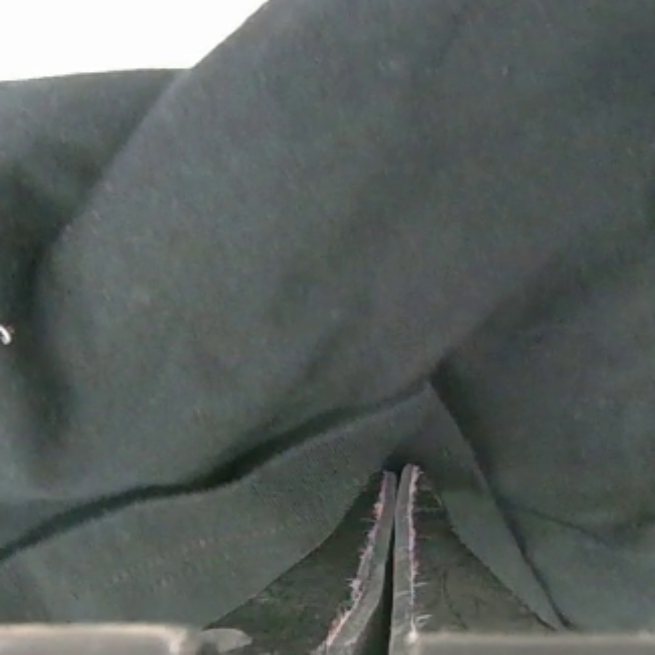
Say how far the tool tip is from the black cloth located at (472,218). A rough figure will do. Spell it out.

Five centimetres

